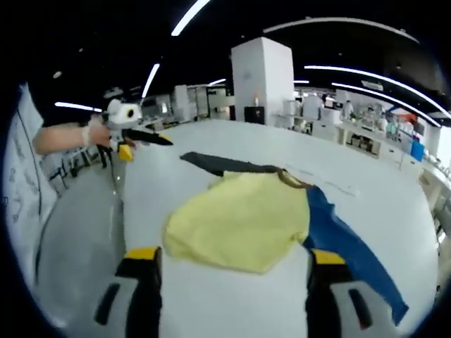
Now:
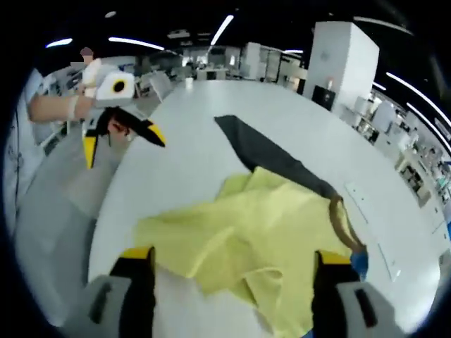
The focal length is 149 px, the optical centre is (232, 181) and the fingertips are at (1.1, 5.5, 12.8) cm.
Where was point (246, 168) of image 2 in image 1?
[217, 176]
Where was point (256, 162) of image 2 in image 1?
[221, 169]
